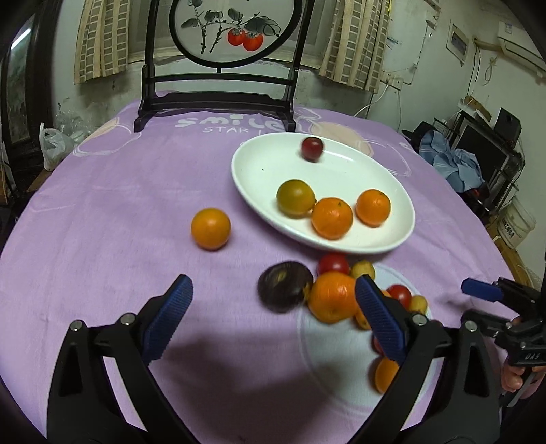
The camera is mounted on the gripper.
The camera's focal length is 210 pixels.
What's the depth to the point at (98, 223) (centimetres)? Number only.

17.3

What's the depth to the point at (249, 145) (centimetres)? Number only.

28.9

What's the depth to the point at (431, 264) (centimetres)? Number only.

22.0

